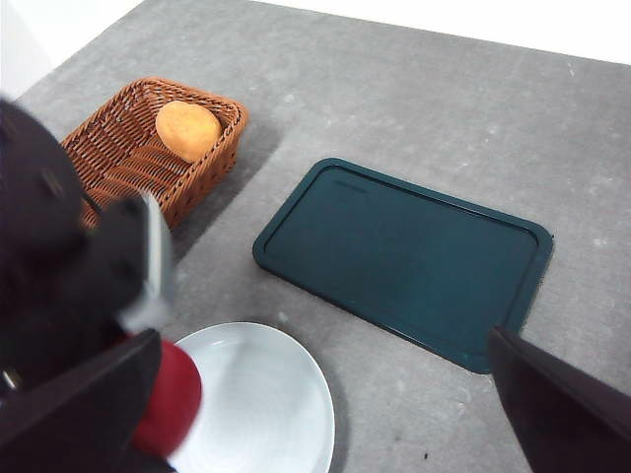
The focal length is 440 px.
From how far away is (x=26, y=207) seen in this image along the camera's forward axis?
0.545 feet

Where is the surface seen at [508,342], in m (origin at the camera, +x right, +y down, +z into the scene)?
(0.045, 0.026, 0.110)

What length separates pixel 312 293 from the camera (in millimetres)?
437

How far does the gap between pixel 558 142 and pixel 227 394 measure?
0.441 m

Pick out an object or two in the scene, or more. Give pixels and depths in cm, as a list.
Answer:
- wicker basket [119,159]: 58.1 cm

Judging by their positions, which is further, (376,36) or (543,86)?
(376,36)

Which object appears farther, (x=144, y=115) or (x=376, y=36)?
(x=376, y=36)

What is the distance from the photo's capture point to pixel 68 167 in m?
0.187

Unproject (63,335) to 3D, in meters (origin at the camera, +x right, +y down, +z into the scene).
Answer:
(-0.101, 0.039, 0.174)

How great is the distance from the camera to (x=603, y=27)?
0.548 metres

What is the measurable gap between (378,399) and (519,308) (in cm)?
14.7

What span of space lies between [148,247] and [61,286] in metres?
0.035

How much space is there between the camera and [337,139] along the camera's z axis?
0.560m

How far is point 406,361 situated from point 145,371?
30.6 cm

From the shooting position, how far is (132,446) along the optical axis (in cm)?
18.1

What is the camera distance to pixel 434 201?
1.562ft

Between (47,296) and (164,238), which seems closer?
(47,296)

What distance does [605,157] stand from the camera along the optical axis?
0.483 metres
